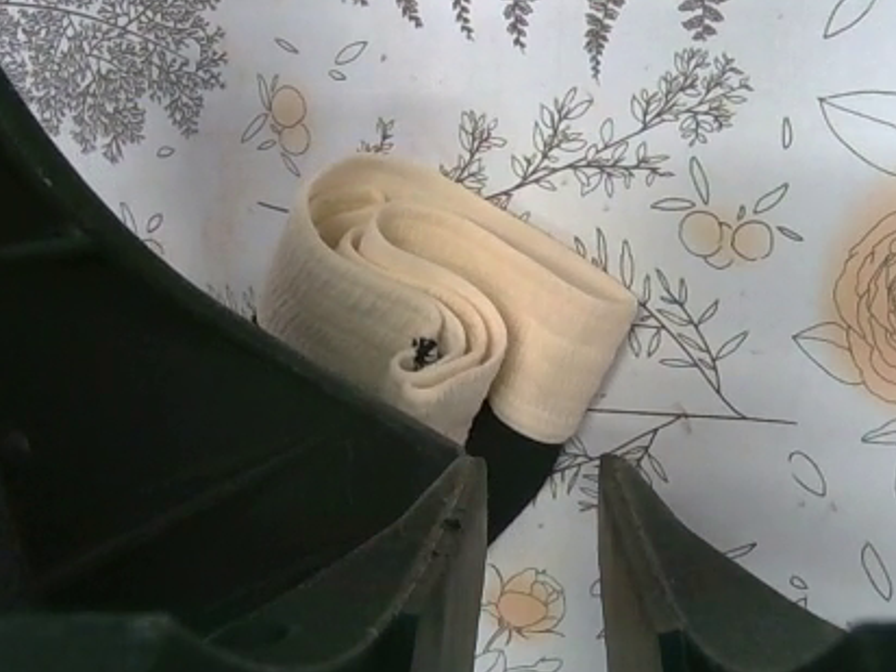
### Tell the distance of the fingers tips to the black fabric @ 520,462. Use cm. Roughly is fine. Tell me briefly.
The Euclidean distance from the gripper fingertips to the black fabric @ 520,462 is 5 cm.

